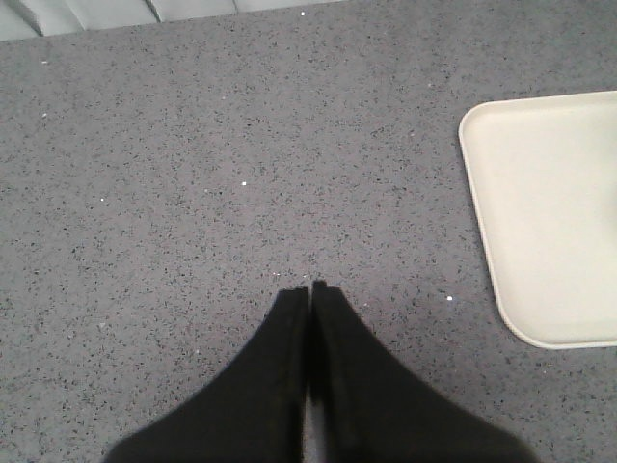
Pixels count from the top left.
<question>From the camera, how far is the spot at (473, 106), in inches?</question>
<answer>approximately 17.8 in</answer>
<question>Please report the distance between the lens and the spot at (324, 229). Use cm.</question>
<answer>approximately 40.7 cm</answer>
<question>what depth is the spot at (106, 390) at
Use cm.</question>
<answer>approximately 36.0 cm</answer>
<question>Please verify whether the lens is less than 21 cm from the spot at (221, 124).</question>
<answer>nope</answer>
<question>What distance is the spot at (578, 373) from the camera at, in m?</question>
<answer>approximately 0.335 m</answer>
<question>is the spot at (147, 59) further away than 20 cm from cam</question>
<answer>yep</answer>
